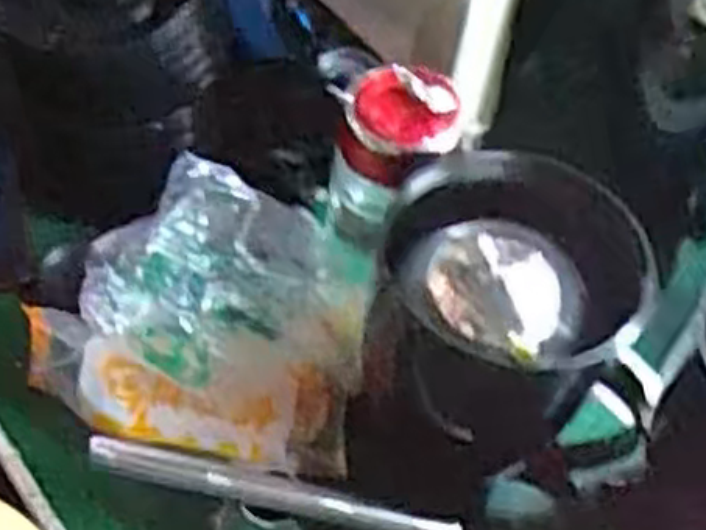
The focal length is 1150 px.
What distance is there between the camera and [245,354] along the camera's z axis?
64.5 cm

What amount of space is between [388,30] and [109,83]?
0.210 meters

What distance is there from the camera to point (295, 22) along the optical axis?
2.845ft

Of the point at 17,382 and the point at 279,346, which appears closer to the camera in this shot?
the point at 279,346

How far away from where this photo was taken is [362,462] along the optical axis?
0.691 m

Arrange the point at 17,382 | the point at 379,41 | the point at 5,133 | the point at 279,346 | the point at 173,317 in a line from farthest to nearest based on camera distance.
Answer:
the point at 5,133
the point at 379,41
the point at 17,382
the point at 279,346
the point at 173,317

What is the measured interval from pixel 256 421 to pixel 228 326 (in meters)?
0.066

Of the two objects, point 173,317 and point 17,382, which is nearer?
point 173,317

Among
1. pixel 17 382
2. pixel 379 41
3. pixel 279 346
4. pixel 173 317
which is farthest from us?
pixel 379 41

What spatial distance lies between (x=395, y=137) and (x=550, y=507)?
23.5cm

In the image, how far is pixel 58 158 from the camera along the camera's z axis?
93.4 cm

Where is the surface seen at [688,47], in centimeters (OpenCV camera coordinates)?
(20.4, -13.4, 75.6)

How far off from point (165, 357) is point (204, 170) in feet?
0.353

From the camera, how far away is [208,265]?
2.010ft

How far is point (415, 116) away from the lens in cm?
63.6

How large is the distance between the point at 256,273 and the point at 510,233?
0.136 meters

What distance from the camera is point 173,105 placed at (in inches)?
28.00

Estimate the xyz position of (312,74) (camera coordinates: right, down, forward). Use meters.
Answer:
(-0.032, -0.140, 0.859)

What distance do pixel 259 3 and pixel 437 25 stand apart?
0.536 feet

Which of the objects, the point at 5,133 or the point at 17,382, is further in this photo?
the point at 5,133

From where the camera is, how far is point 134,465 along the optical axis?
60.7 centimetres

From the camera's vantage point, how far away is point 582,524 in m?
0.680

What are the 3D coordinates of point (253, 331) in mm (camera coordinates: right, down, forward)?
(-56, 37, 642)
